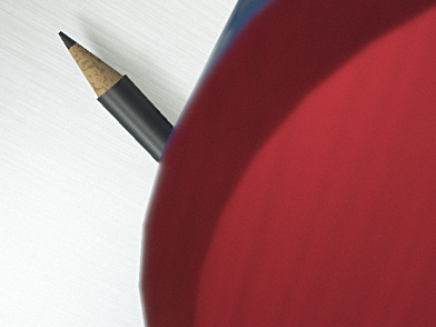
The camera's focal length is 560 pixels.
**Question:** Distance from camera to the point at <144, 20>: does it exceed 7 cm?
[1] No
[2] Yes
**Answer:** [2] Yes

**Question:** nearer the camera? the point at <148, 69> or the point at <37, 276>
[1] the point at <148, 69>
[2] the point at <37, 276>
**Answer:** [1] the point at <148, 69>

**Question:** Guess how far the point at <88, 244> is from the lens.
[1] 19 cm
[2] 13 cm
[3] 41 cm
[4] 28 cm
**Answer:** [1] 19 cm

